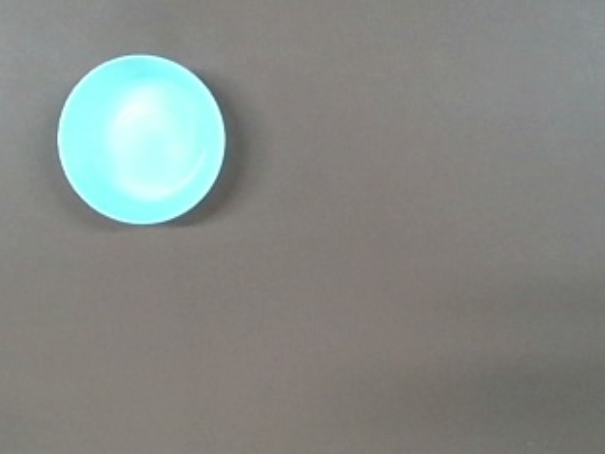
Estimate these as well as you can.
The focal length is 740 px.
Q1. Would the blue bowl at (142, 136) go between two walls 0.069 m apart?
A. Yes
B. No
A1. B.

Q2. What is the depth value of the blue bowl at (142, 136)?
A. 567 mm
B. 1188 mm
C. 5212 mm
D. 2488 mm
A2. A.

